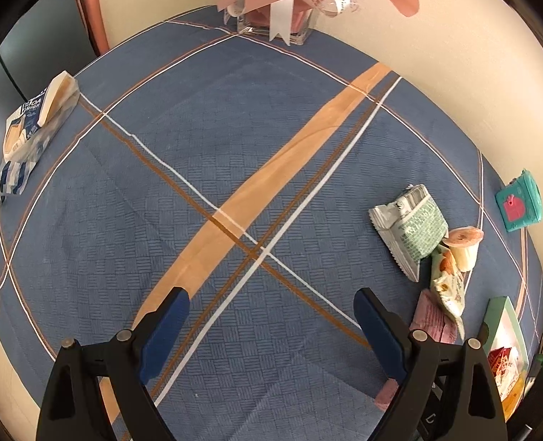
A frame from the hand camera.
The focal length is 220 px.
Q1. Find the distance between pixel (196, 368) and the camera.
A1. It's roughly 12 cm from the lens.

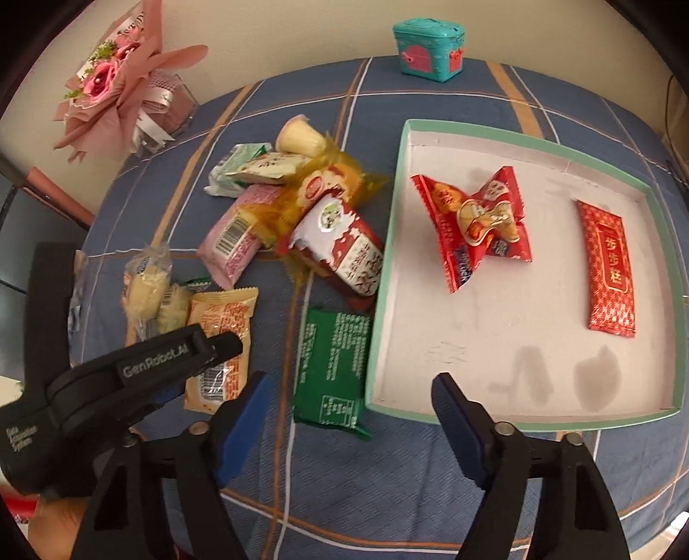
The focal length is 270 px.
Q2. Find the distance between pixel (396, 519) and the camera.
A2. It's roughly 13 cm from the lens.

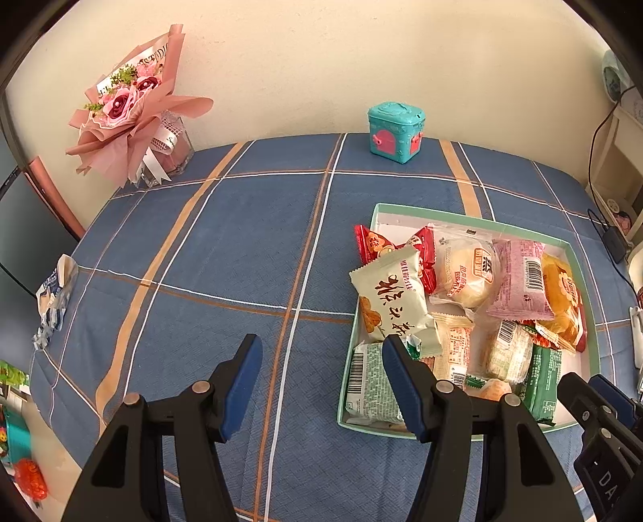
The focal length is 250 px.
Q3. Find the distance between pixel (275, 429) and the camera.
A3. It's roughly 18 cm from the lens.

